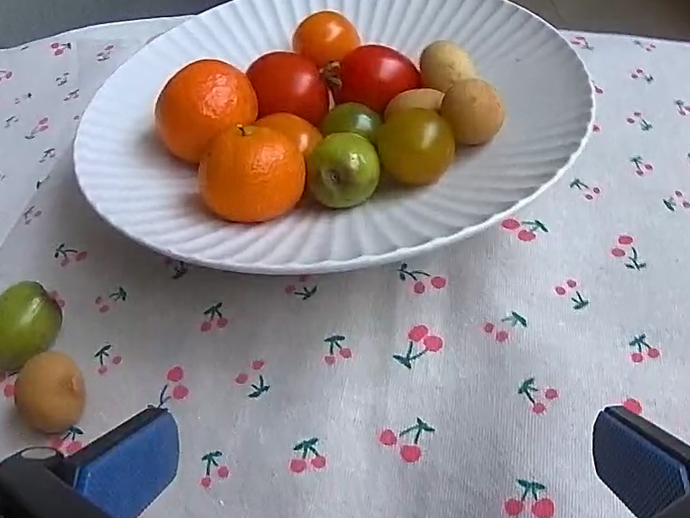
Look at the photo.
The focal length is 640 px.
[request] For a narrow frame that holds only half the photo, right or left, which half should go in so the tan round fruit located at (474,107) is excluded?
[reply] Left
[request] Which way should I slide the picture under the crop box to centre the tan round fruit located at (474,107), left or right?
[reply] Left
